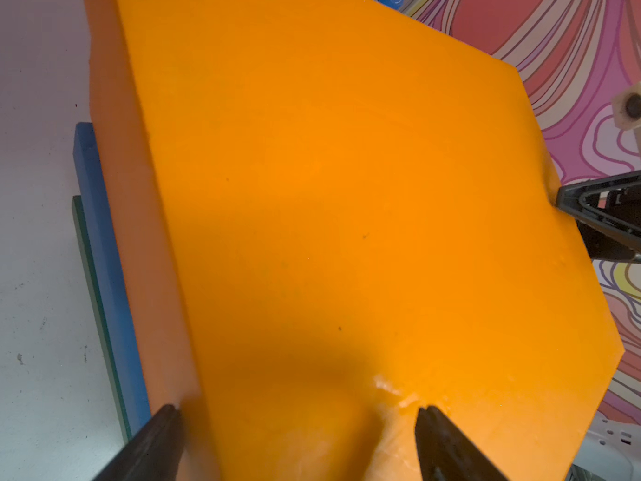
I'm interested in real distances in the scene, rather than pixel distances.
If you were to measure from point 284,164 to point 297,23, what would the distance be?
0.059 m

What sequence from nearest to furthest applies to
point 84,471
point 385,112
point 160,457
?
point 160,457, point 385,112, point 84,471

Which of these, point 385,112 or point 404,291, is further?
point 385,112

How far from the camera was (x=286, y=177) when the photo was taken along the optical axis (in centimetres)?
10.0

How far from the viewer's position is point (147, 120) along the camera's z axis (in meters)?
0.079

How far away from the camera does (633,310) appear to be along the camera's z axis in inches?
24.80

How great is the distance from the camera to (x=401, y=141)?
14.5 cm

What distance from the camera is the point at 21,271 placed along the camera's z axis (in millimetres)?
308

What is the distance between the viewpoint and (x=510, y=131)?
0.240m

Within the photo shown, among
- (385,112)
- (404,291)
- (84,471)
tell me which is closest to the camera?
(404,291)

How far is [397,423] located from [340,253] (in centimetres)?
5.6

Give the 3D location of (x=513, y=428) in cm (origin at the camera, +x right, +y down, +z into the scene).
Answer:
(8.6, 7.9, 14.6)

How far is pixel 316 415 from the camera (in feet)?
0.294

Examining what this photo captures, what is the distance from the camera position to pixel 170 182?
79 millimetres

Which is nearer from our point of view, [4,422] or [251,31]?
[251,31]

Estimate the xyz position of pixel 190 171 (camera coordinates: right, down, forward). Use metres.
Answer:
(-0.036, -0.018, 0.083)

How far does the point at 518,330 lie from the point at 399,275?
91 mm

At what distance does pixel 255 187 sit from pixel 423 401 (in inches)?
3.61

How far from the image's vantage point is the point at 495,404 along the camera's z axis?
5.56 inches

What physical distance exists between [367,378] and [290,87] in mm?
96

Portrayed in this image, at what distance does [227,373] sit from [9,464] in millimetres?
377

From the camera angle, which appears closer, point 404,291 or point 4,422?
point 404,291

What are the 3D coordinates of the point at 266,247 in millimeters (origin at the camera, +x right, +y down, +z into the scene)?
(-16, 2, 91)
